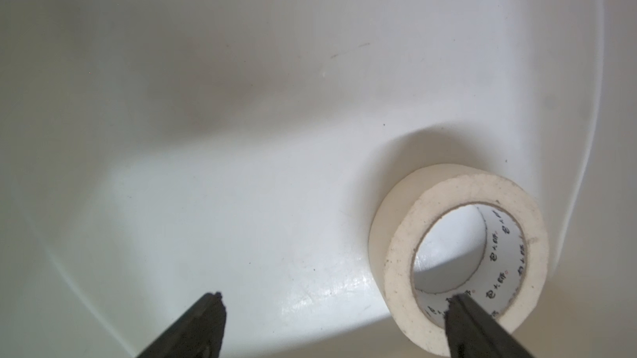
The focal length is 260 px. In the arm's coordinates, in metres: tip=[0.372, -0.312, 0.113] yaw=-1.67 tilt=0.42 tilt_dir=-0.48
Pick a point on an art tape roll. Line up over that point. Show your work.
Art tape roll: pixel (504, 285)
Going straight down, the gripper lands at: (315, 225)
Error right in the image ≈ 0.131 m
Error up in the image ≈ -0.041 m
Image right, in the arm's axes = (cos(yaw), sin(yaw)) = (cos(-1.67), sin(-1.67)) = (-0.099, -0.995)
Image up, in the arm's axes = (-sin(yaw), cos(yaw)) = (0.995, -0.099)
Move = error right × image right + error up × image up = 0.131 × (-0.099, -0.995) + (-0.041) × (0.995, -0.099) = (-0.054, -0.126) m
Goal = tip + move = (0.372, -0.312) + (-0.054, -0.126) = (0.318, -0.438) m
Length of the move = √((-0.054)² + (-0.126)²) = 0.137 m
Lined up before moving (within 0.02 m)? 0.137 ≥ 0.02, so no
